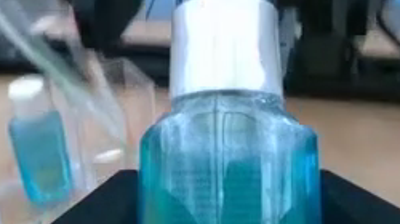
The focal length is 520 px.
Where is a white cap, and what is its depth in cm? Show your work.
Location: (223, 45)
Edge pixels: (170, 47), (279, 44)
Size in pixels = √((279 - 170)² + (47 - 44)²) = 109 px
Actual size ≈ 2.2 cm
Distance from the camera = focal length × actual size / size in pixels = 520 × 2.2 / 109 = 10.5 cm
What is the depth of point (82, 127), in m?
0.36
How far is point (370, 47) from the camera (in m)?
0.53
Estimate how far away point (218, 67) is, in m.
0.10
